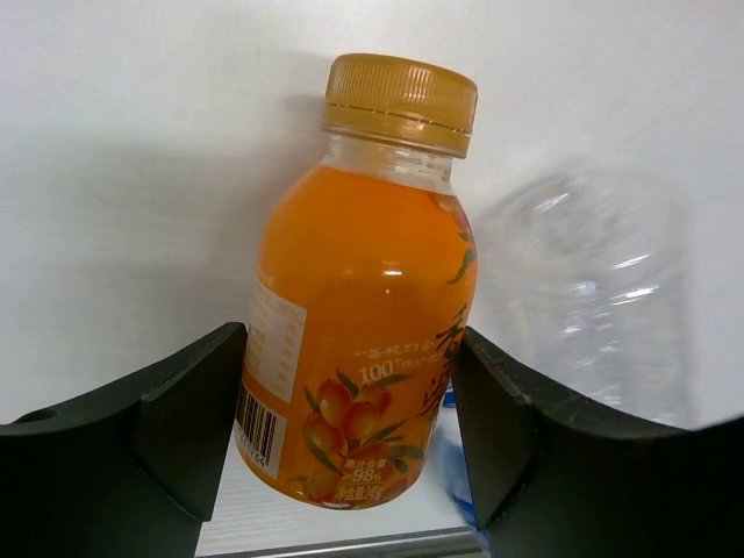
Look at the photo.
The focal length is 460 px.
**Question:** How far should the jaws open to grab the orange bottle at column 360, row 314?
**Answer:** 5.6 centimetres

